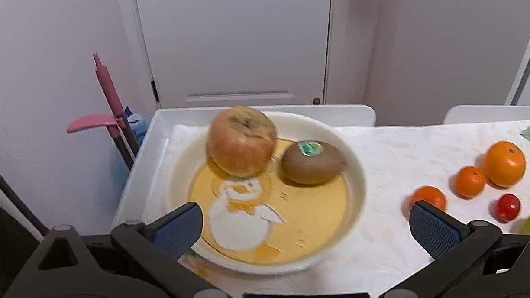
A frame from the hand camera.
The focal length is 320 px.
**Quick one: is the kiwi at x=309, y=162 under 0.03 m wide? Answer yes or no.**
No.

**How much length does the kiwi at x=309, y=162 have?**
0.065 m.

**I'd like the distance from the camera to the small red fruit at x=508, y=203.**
0.296 m.

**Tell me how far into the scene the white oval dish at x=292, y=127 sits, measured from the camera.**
0.375 m.

